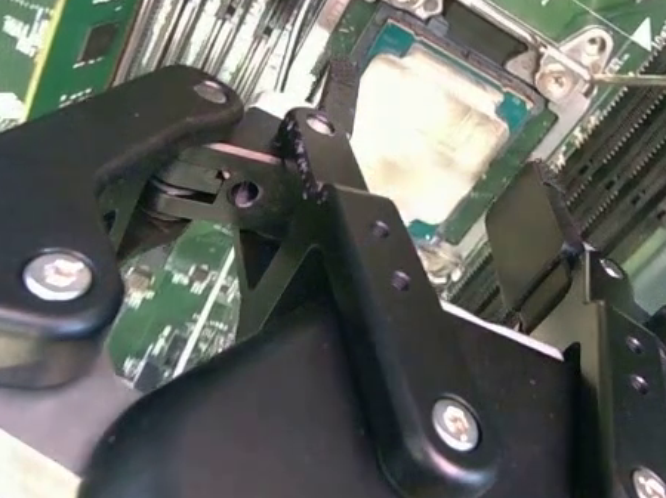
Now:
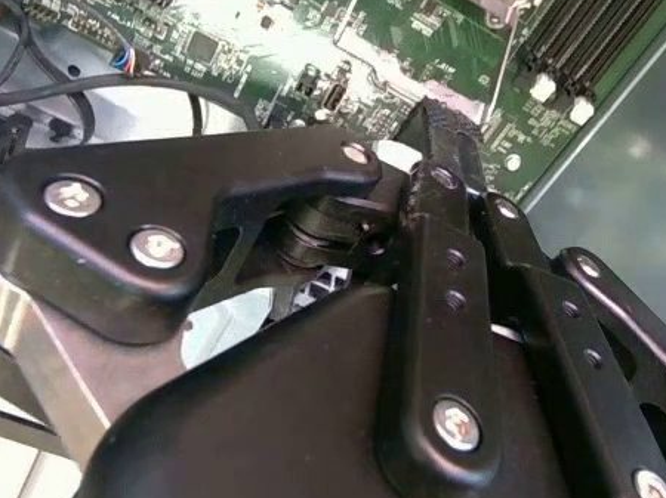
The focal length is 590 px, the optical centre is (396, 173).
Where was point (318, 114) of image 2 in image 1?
hidden
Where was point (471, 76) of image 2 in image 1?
hidden
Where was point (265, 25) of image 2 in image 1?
hidden
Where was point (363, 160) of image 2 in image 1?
moved
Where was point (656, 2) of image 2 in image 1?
hidden
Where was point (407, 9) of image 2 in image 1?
hidden
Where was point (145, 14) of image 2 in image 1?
out of view
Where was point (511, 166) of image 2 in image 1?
hidden
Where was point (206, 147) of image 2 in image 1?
on the gripper
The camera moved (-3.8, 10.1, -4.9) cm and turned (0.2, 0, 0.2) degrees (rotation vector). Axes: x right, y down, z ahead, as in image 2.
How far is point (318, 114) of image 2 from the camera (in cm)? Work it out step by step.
Match in image 1: hidden, so can't triangulate
Estimated depth ~ 25.2 cm
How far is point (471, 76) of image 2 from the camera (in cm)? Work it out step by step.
Match in image 1: hidden, so can't triangulate
Estimated depth ~ 25.6 cm
